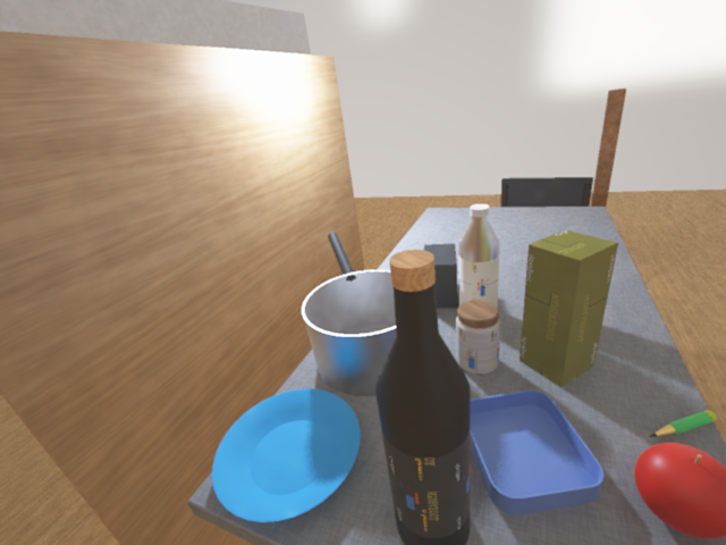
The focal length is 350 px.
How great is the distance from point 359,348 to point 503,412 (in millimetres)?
211

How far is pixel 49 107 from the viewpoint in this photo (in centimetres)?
52.2

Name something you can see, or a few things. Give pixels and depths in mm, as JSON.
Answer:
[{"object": "marker", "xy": [686, 424], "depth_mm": 412}, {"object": "bottle", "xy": [424, 413], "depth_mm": 252}, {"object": "jar", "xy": [478, 336], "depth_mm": 504}]

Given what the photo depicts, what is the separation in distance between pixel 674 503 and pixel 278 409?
447 millimetres

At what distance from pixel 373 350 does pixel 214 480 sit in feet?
0.81

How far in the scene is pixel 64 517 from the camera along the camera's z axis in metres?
1.41

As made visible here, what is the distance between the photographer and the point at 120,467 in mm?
655

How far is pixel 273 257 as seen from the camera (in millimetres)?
1015

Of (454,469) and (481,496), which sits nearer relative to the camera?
(454,469)

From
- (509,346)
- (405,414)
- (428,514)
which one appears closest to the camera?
(405,414)

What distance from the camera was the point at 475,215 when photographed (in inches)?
22.96

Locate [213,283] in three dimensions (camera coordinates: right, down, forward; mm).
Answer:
(-350, 25, 823)

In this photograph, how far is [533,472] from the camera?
1.291 ft

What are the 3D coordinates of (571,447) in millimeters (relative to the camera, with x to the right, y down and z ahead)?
(245, 206, 414)

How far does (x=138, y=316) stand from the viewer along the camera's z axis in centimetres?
66.7

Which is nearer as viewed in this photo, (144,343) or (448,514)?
(448,514)

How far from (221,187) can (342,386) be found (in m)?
0.56

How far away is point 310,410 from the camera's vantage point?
1.671 ft
